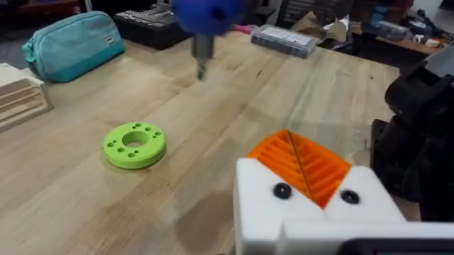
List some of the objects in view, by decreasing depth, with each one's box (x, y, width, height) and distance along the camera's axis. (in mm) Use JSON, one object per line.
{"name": "brown cardboard piece", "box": [291, 11, 56, 31], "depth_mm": 1107}
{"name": "black electronic device", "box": [114, 4, 77, 46], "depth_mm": 672}
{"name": "teal pencil case", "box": [22, 11, 103, 71], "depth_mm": 514}
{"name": "green plastic ring", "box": [103, 123, 63, 46], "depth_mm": 400}
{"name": "black electronic device", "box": [371, 46, 83, 176], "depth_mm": 381}

